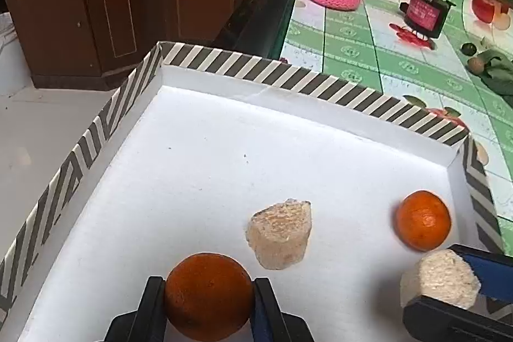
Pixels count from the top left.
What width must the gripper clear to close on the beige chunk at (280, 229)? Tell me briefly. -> A gripper closing on the beige chunk at (280, 229) needs an opening of about 30mm.
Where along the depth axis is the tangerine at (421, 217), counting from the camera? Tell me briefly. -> Measured from the camera, the tangerine at (421, 217) is 152mm away.
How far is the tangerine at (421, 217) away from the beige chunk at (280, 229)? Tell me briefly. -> distance from the tangerine at (421, 217) to the beige chunk at (280, 229) is roughly 78mm
